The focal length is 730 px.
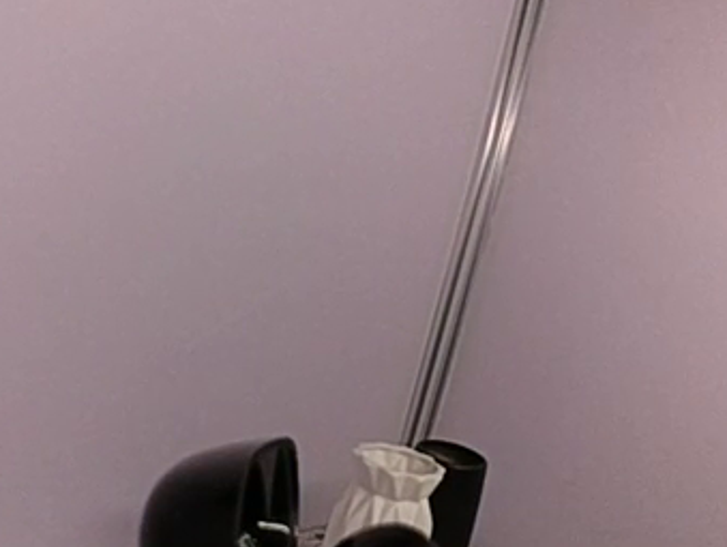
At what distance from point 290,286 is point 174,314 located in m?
0.150

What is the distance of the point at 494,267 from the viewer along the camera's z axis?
985mm

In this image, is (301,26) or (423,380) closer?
(301,26)

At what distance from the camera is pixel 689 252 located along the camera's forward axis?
0.814 meters

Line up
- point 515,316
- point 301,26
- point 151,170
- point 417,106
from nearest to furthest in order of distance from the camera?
point 151,170
point 301,26
point 417,106
point 515,316

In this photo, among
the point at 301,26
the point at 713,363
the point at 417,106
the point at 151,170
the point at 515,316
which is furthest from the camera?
the point at 515,316

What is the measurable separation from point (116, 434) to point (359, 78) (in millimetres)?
454

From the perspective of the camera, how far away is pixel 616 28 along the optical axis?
35.37 inches

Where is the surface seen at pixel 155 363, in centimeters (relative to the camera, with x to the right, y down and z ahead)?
(-20.0, 8.5, 68.0)

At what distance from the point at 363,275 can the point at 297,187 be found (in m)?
0.160

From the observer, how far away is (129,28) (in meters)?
0.578

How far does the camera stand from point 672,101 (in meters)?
0.843

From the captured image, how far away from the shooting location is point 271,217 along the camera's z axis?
2.451 feet

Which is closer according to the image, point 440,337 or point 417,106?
point 417,106

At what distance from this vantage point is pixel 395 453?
1.813 feet

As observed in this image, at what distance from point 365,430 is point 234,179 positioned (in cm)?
41.0

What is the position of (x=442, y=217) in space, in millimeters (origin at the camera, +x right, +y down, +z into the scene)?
(105, -74, 968)

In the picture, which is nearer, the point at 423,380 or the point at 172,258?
the point at 172,258

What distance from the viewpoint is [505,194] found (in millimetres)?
986

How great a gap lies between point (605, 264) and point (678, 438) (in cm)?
23.3

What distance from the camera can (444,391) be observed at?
101.3cm

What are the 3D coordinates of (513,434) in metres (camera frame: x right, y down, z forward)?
(0.199, 0.211, 0.937)

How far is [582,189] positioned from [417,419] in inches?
15.35
